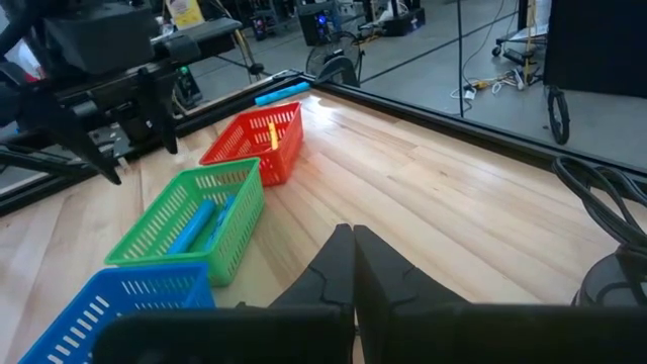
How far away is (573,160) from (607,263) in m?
0.11

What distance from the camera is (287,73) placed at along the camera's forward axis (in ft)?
2.69

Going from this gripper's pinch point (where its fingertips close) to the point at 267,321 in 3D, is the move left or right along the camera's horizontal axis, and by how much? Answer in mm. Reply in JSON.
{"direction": "left", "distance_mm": 16}

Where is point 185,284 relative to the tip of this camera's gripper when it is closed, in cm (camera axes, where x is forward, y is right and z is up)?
(15.9, -12.2, -6.4)

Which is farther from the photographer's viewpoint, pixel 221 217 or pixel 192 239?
pixel 221 217

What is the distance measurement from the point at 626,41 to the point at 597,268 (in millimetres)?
2194

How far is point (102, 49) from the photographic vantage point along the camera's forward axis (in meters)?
0.22

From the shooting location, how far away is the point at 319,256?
80 millimetres

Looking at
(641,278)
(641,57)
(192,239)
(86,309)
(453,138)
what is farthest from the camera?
(641,57)

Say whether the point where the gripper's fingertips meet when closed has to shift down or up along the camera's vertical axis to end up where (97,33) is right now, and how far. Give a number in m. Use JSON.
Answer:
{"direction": "up", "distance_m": 0.116}

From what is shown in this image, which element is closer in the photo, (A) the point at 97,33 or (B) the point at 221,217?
(A) the point at 97,33

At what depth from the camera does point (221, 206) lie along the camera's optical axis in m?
0.41

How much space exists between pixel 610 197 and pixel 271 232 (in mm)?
312

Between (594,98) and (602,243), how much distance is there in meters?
2.20

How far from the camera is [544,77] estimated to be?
84.71 inches

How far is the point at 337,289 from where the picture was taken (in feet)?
0.21

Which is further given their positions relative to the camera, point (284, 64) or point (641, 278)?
point (284, 64)

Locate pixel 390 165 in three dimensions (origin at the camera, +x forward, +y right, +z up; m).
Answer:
(0.404, 0.087, 0.023)

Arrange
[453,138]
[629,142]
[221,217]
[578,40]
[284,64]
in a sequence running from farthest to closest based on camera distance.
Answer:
1. [284,64]
2. [578,40]
3. [629,142]
4. [453,138]
5. [221,217]

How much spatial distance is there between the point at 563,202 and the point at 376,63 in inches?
148.52

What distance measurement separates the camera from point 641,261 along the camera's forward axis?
0.635 ft

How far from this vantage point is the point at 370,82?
3.27m

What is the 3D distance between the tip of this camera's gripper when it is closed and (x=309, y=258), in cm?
21.0

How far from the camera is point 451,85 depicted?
2.70m

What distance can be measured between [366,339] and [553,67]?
259.7 cm

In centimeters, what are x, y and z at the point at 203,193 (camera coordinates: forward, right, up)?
(41.4, -14.8, -1.2)

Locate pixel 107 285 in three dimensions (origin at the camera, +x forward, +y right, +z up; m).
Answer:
(0.281, -0.185, -0.088)
